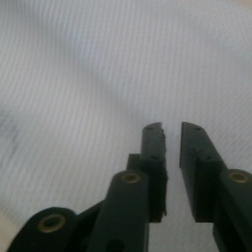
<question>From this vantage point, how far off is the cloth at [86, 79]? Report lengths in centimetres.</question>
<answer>17.2 centimetres</answer>
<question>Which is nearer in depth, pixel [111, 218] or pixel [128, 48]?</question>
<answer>Pixel [111, 218]</answer>
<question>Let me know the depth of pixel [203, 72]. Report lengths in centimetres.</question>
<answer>15.8 centimetres</answer>
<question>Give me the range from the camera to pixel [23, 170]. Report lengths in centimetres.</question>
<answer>15.6 centimetres</answer>
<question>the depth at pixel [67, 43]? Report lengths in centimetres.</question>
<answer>18.1 centimetres</answer>
